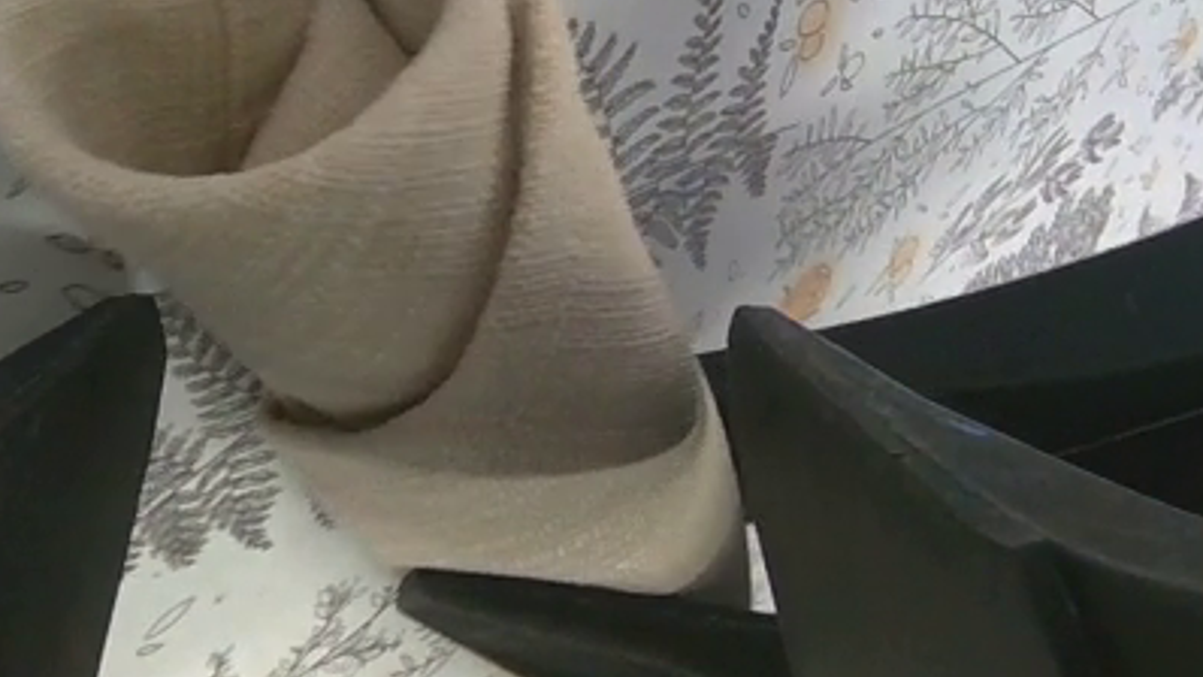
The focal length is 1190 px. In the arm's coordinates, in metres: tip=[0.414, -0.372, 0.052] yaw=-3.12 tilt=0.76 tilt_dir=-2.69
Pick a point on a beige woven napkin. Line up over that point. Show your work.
Beige woven napkin: at (276, 55)
Going straight down, the gripper lands at: (312, 230)
Offset right in the picture ≈ -0.012 m
Offset up in the picture ≈ 0.037 m
Picture right, in the arm's axes = (cos(yaw), sin(yaw)) = (cos(-3.12), sin(-3.12)) = (-1.000, -0.022)
Picture up, in the arm's axes = (-sin(yaw), cos(yaw)) = (0.022, -1.000)
Move = offset right × picture right + offset up × picture up = -0.012 × (-1.000, -0.022) + 0.037 × (0.022, -1.000) = (0.013, -0.037) m
Goal = tip + move = (0.414, -0.372) + (0.013, -0.037) = (0.427, -0.409) m
Length of the move = √(0.013² + (-0.037)²) = 0.039 m
Lined up already (within 0.02 m)? 0.039 ≥ 0.02, so no
